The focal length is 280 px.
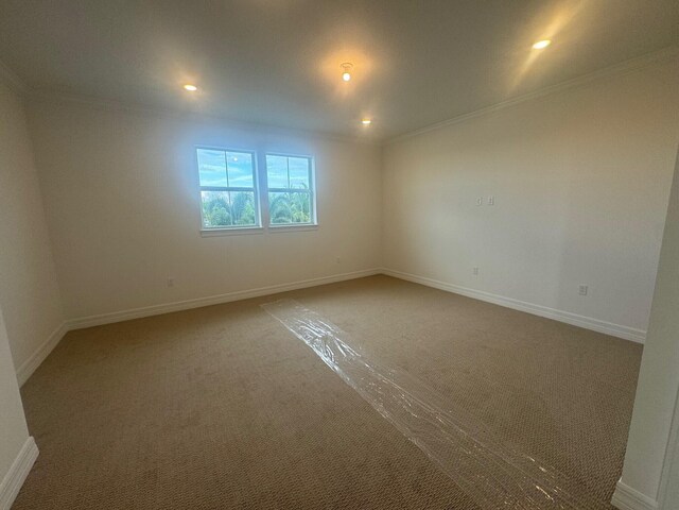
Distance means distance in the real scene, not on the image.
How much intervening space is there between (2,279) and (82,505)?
187 centimetres

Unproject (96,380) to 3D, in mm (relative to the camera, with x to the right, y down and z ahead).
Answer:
(-1891, 976, 2172)

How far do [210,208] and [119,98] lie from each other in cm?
146

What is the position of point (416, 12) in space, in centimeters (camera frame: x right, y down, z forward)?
(48, -152, 175)

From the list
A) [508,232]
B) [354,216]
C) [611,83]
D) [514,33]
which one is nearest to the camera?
[514,33]

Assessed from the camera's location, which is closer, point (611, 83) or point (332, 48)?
point (332, 48)

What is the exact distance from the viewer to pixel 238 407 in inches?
73.0

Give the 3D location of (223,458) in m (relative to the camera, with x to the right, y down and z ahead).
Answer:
(-0.61, 1.07, 1.47)

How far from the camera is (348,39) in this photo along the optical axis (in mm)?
2025

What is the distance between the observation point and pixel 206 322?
129 inches

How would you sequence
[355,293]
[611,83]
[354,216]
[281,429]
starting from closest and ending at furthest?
[281,429] < [611,83] < [355,293] < [354,216]

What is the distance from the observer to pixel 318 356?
248 centimetres

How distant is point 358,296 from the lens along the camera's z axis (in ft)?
13.5

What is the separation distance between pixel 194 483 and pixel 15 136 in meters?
3.29

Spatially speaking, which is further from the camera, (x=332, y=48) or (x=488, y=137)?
(x=488, y=137)

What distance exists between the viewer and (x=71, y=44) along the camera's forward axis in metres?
2.01

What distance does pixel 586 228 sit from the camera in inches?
113

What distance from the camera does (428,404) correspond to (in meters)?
1.83

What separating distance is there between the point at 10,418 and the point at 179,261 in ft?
8.05

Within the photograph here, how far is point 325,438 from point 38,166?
3737mm

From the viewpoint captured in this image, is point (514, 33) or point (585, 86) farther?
point (585, 86)

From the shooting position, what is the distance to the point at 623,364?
2.24 metres

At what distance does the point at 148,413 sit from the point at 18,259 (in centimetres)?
185
